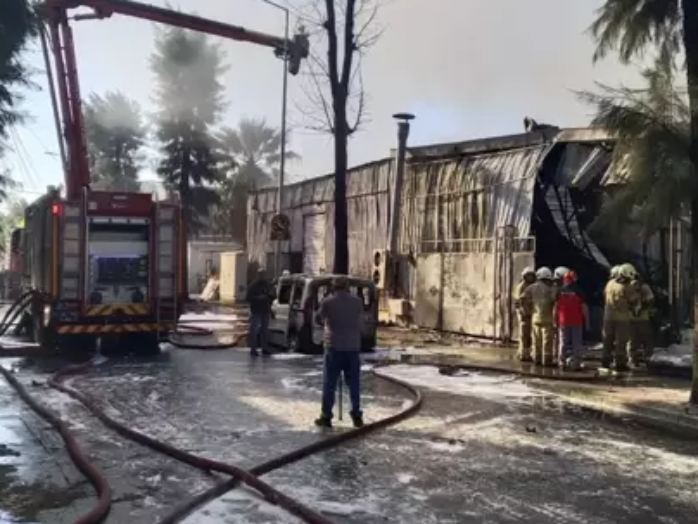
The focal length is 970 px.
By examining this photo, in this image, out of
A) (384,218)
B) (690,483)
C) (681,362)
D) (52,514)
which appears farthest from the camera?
(384,218)

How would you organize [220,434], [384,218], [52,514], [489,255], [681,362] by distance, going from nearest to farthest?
[52,514] < [220,434] < [681,362] < [489,255] < [384,218]

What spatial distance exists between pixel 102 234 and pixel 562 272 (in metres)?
9.21

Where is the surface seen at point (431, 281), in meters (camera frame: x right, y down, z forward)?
(2.25, 0.52, 26.66)

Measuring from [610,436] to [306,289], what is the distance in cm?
972

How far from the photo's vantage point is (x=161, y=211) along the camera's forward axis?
2021 cm

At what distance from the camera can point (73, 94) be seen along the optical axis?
70.7 feet

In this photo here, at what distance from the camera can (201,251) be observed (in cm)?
5331

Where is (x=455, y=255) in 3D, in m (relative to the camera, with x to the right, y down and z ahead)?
(2.78, -0.18, 25.52)

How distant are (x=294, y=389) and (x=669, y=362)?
285 inches

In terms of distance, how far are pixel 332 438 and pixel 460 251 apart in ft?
52.8

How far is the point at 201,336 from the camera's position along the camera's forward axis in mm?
24917

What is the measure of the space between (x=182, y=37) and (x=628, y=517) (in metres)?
62.6

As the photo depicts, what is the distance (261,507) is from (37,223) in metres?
16.5

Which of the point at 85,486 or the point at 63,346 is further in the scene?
the point at 63,346

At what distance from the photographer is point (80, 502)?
7.45 meters

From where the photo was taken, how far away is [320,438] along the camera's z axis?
10.2 metres

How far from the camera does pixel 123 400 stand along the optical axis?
1313 cm

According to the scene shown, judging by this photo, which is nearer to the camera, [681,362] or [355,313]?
[355,313]

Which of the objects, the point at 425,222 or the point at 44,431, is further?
the point at 425,222

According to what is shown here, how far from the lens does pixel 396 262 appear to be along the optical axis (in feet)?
93.2

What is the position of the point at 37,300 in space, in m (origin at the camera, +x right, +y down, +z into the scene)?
(-6.70, 0.81, 20.89)

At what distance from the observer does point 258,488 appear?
768 cm
